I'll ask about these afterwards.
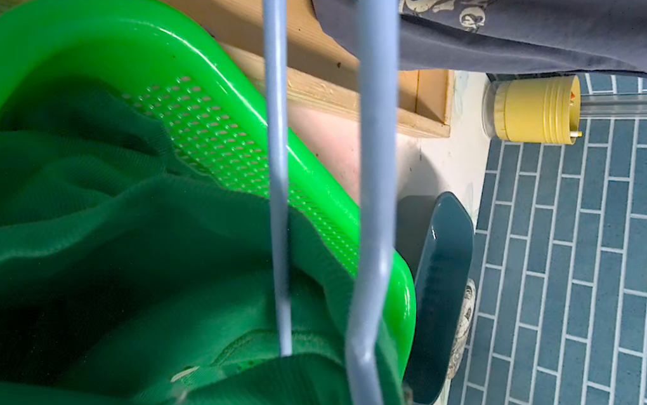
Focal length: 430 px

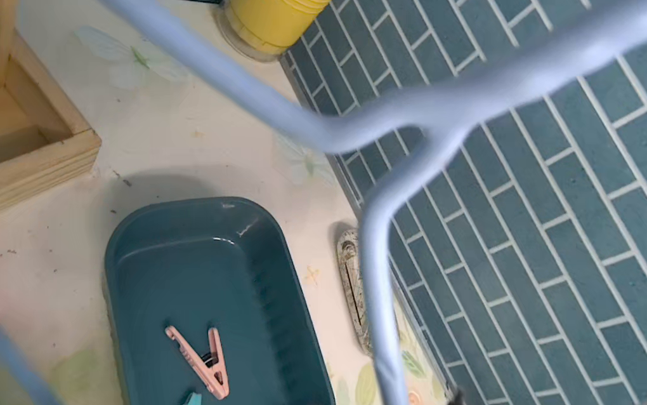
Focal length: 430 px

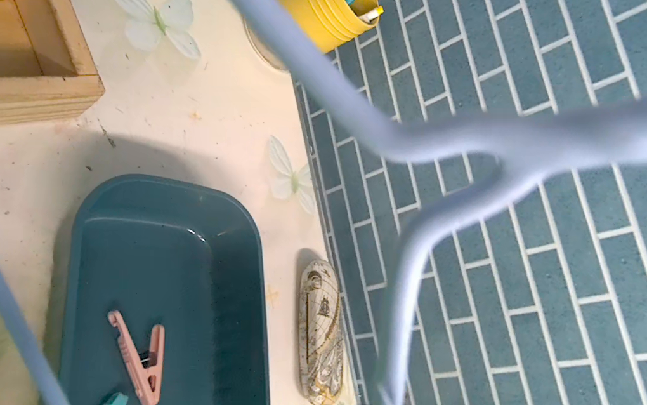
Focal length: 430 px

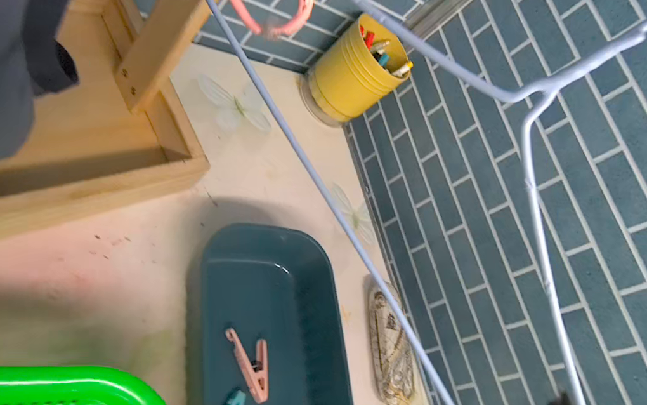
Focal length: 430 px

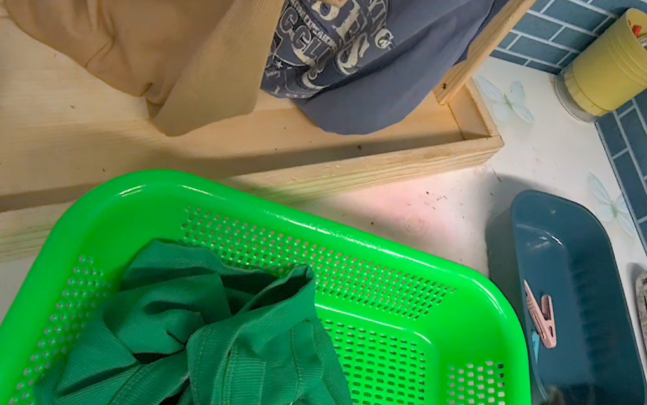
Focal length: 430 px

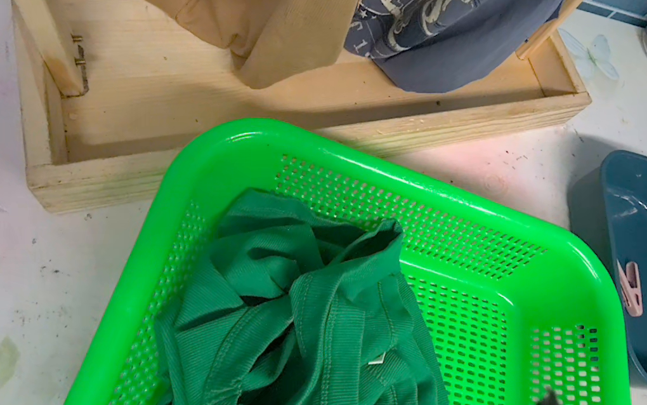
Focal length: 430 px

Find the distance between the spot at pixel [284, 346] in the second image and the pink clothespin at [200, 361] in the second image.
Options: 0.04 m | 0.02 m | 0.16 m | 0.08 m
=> 0.08 m
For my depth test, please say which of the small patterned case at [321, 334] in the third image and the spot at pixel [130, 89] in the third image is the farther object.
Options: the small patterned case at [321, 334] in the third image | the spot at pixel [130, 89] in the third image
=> the small patterned case at [321, 334] in the third image
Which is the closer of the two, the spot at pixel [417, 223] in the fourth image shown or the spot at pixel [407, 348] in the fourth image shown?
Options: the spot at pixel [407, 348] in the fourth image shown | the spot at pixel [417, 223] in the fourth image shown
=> the spot at pixel [407, 348] in the fourth image shown
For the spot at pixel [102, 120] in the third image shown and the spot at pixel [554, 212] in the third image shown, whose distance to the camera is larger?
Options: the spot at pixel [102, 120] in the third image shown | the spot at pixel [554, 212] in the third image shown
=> the spot at pixel [554, 212] in the third image shown
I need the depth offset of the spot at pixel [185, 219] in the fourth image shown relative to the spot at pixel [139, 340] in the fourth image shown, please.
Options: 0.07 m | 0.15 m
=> 0.07 m
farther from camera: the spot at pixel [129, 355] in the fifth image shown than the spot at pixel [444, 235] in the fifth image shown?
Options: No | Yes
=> No
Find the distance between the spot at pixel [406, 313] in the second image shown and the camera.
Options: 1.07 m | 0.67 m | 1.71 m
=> 0.67 m
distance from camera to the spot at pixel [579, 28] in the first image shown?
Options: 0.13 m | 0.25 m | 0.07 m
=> 0.25 m
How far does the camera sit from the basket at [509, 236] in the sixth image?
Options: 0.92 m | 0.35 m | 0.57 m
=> 0.35 m
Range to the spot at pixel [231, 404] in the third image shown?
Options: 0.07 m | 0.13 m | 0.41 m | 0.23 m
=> 0.41 m
